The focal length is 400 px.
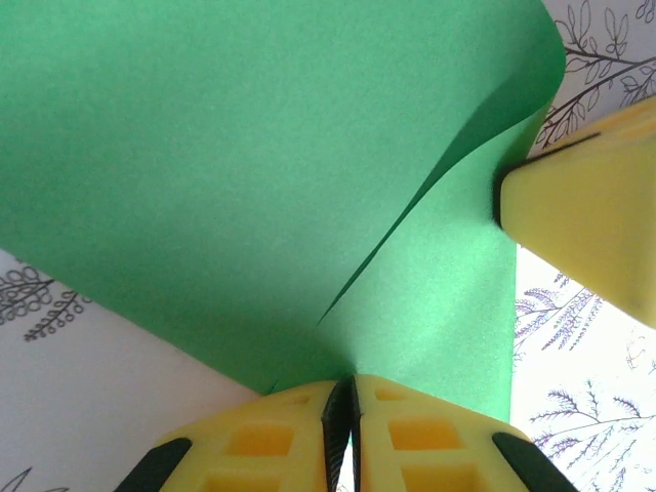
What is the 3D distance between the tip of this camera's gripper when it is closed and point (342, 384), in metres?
0.005

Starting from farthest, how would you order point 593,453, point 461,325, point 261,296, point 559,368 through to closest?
1. point 593,453
2. point 559,368
3. point 461,325
4. point 261,296

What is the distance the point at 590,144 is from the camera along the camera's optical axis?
77 mm

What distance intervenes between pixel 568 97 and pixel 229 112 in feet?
0.276

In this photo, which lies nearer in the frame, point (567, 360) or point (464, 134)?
point (464, 134)

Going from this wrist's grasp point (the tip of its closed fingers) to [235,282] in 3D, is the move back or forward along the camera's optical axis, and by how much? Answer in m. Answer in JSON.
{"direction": "back", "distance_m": 0.019}

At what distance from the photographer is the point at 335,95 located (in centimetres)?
7.4

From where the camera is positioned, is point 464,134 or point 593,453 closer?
point 464,134

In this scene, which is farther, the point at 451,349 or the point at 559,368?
the point at 559,368

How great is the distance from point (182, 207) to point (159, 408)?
38mm

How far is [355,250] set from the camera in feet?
0.275

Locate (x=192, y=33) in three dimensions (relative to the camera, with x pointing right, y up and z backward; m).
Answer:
(-0.022, 0.033, -0.062)

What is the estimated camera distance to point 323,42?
0.071 metres

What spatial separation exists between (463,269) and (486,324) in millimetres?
19

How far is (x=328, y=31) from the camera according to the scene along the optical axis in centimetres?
7.1

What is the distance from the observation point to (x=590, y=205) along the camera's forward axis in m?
0.072

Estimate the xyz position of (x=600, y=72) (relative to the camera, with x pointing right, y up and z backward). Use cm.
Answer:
(6.9, 4.5, -10.1)

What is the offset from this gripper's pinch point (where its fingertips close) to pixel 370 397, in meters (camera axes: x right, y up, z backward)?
(0.006, 0.005, 0.017)

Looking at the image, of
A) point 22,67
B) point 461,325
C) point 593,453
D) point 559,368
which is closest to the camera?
point 22,67

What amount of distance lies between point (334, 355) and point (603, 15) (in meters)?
0.104

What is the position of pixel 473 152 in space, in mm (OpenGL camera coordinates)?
(32, 21, -90)

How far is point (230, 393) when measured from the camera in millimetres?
80

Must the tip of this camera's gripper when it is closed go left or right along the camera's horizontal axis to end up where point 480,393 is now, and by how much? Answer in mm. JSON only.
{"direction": "right", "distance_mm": 40}

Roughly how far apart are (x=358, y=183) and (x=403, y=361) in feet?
0.149

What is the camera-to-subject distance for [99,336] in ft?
0.219

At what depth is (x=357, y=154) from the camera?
7.9 centimetres

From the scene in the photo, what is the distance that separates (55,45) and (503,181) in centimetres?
8.7
